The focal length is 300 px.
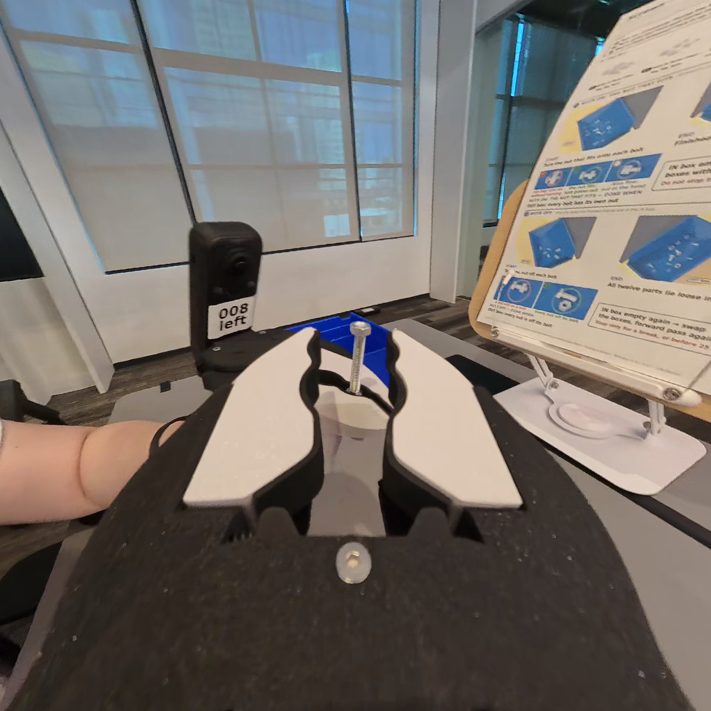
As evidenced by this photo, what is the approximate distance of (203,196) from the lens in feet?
8.02

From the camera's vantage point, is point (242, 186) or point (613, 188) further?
point (242, 186)

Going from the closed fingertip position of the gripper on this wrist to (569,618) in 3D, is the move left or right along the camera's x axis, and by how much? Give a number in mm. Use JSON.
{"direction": "right", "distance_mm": 32}

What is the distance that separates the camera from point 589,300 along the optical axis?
0.35 m

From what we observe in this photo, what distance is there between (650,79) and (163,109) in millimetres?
2904

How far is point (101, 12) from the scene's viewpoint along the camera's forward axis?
6.156 ft

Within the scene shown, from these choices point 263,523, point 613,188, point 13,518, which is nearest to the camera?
point 263,523

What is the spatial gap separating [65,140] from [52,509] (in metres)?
2.80

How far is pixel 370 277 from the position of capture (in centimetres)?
334.5

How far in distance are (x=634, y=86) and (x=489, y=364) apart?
43.7 cm

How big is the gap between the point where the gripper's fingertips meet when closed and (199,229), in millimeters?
122

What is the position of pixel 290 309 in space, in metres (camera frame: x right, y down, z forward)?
(-0.659, -0.464, 3.024)

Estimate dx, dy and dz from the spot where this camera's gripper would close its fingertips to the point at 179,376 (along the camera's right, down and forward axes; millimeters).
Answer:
(-1356, 168, 2160)

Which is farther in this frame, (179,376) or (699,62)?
(179,376)

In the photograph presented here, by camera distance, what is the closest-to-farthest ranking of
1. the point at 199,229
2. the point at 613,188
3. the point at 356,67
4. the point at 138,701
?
the point at 138,701 → the point at 199,229 → the point at 613,188 → the point at 356,67

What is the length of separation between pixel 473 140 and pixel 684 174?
348.8 cm

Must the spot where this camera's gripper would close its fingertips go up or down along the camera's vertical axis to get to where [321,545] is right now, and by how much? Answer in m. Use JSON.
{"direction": "down", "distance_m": 0.042}

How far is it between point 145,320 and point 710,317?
302.0 cm

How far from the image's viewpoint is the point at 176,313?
2.56 metres

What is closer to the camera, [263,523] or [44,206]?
[263,523]

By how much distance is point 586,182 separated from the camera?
360 millimetres

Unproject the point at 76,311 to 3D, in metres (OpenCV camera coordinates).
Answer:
(-1.923, -0.299, 2.053)

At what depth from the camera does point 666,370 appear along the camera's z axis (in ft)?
0.94

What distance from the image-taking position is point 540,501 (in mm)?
62

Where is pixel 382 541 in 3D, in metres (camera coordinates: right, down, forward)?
(0.005, 0.032, 0.052)

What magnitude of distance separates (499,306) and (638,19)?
0.38m

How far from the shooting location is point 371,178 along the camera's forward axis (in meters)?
3.05
